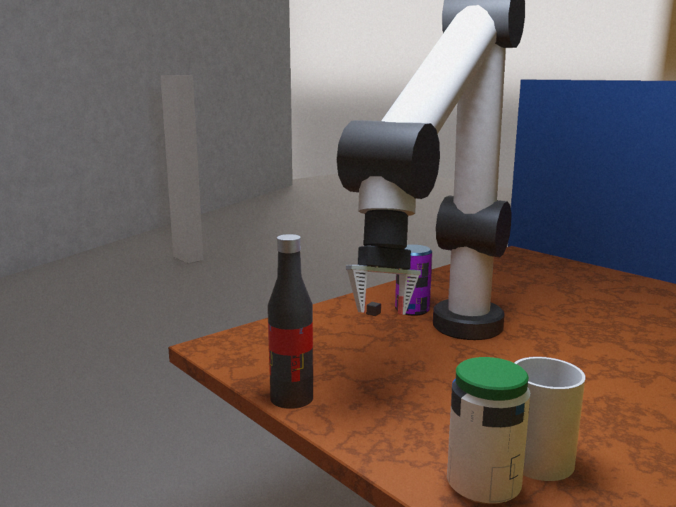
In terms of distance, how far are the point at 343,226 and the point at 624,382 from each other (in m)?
3.595

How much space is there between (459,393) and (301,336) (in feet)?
0.825

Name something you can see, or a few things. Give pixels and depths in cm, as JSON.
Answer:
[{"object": "bottle", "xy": [290, 330], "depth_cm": 82.9}, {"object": "jar", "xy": [488, 429], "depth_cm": 64.1}]

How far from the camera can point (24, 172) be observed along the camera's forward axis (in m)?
3.408

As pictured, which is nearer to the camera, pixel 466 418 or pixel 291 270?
pixel 466 418

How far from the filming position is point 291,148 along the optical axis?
6026 millimetres

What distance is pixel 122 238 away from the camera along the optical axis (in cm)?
413.1

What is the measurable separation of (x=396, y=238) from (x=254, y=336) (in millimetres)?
412

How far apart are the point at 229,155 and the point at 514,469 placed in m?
4.697

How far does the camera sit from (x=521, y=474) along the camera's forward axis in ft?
2.213

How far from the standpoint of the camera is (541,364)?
0.753 meters

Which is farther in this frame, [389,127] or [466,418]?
[389,127]

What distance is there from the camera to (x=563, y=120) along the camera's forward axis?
1.502m

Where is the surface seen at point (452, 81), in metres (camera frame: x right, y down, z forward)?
(0.154, -0.232, 0.861)

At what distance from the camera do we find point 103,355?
7.999 ft

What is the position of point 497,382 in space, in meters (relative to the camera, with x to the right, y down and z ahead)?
(0.161, 0.130, 0.643)

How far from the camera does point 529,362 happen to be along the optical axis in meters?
0.751

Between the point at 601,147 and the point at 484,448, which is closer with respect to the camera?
the point at 484,448
